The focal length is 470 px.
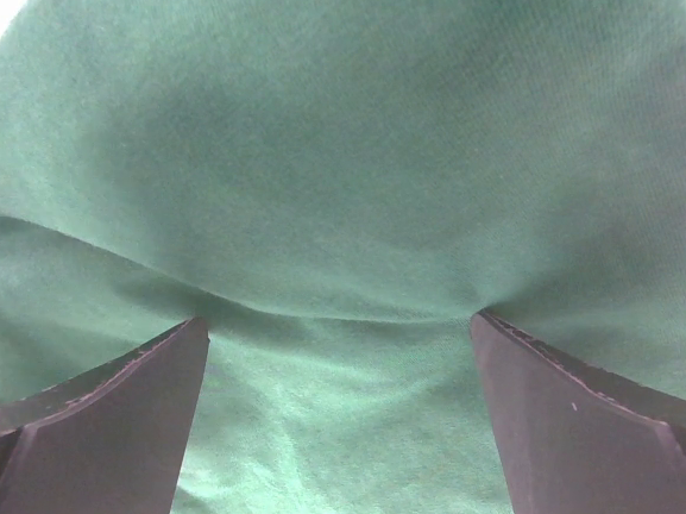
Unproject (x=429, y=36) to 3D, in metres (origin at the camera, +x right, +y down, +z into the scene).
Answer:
(0.017, -0.044, 0.096)

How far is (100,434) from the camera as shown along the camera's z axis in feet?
0.29

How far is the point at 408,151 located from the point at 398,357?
72 mm

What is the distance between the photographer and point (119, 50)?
0.378ft

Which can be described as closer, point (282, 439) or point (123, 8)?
point (123, 8)

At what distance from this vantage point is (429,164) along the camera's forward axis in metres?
0.12

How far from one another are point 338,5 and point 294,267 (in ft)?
0.23

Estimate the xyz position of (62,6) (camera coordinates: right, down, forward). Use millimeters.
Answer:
(-67, -59, 114)

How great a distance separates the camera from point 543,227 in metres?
0.12

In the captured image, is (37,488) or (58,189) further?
(58,189)

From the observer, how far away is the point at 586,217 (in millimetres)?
122

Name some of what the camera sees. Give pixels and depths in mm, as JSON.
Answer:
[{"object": "green shirt", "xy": [341, 156], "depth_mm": 119}]

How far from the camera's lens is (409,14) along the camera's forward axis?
0.09 m

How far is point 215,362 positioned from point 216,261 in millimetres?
47

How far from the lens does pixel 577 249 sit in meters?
0.13

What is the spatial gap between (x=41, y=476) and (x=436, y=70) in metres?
0.10

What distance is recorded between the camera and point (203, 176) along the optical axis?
129mm

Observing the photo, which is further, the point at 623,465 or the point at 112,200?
the point at 112,200
